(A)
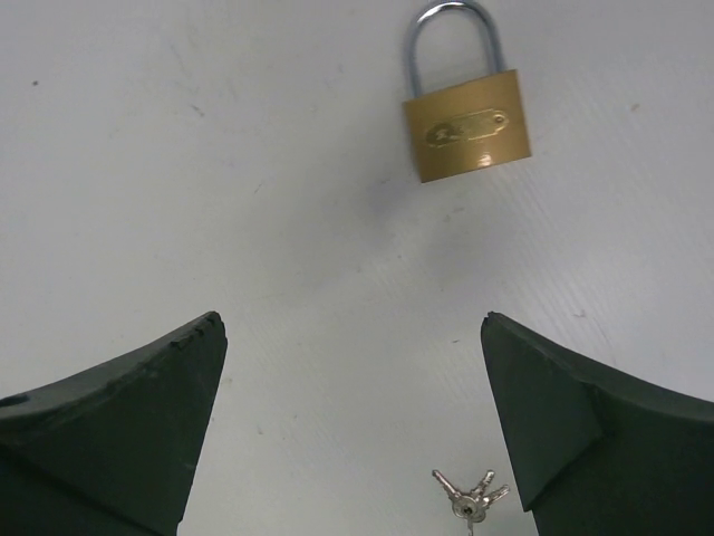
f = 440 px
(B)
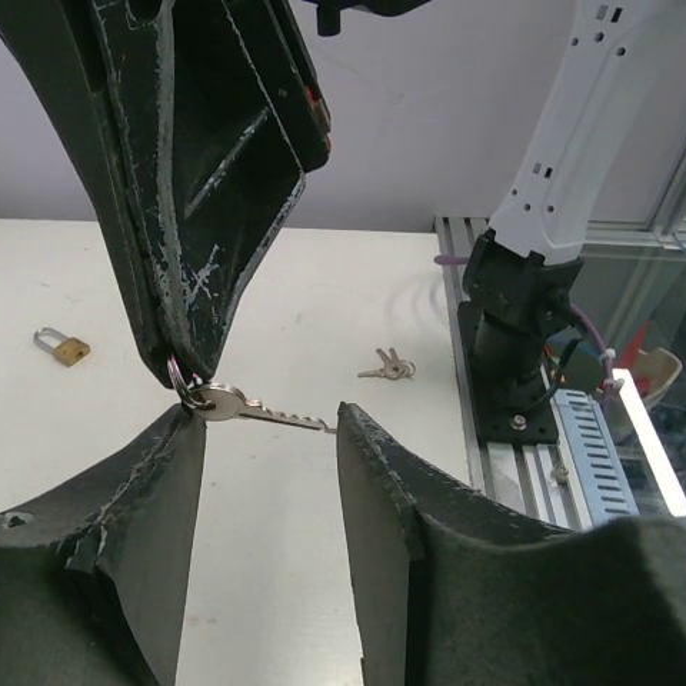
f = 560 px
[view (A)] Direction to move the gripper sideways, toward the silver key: right.
